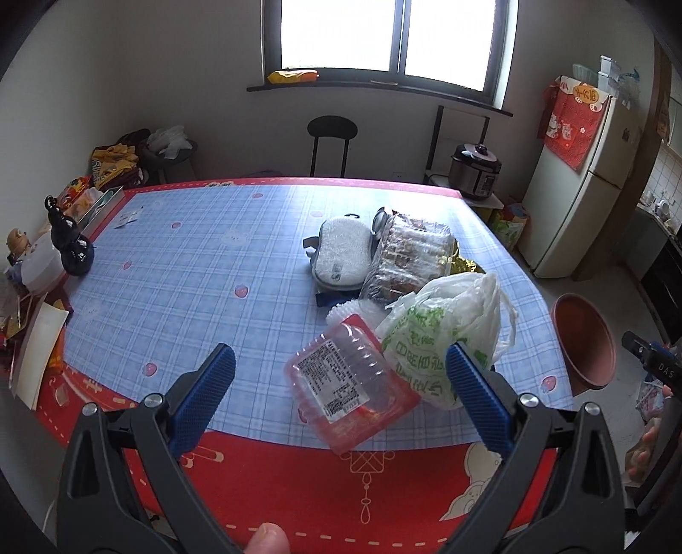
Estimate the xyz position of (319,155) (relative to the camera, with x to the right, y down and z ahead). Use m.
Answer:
(-0.128, -0.671, 1.384)

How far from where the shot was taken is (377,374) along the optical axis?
24.5cm

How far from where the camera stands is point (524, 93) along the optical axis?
106.0 centimetres

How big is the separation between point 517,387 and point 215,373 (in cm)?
40.2

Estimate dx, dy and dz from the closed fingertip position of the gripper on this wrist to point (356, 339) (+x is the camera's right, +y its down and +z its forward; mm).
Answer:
(16, 35, 142)

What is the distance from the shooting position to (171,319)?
37.0 cm

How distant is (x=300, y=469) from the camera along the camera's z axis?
0.242m

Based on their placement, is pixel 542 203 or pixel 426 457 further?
pixel 542 203

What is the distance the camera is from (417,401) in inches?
10.03

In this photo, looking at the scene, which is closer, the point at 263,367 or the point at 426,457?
the point at 426,457

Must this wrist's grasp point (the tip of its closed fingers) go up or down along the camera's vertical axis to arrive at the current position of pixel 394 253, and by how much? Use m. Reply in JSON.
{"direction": "up", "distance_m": 0.063}

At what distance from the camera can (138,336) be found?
0.341m

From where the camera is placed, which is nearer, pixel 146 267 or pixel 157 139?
pixel 146 267

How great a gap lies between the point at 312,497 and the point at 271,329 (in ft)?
0.803

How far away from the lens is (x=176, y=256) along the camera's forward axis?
0.472 metres

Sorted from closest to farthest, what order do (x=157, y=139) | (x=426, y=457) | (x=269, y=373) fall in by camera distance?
(x=426, y=457), (x=269, y=373), (x=157, y=139)

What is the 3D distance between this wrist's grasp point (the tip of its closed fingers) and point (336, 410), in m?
0.150

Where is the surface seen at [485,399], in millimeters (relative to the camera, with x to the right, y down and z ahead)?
(50, 44, 74)

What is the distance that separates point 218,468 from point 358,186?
2.212ft

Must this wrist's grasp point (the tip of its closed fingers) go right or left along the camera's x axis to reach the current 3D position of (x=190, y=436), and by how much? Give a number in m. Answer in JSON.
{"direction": "left", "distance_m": 0.051}

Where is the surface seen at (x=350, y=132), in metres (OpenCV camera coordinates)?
(0.042, -0.662, 1.111)

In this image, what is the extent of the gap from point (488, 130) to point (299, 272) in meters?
1.590

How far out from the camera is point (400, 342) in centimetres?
27.2

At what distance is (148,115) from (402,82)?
147.6 centimetres

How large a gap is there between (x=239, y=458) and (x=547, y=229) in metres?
1.881

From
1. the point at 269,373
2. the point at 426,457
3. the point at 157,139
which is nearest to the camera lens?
the point at 426,457

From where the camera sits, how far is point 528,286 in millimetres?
402
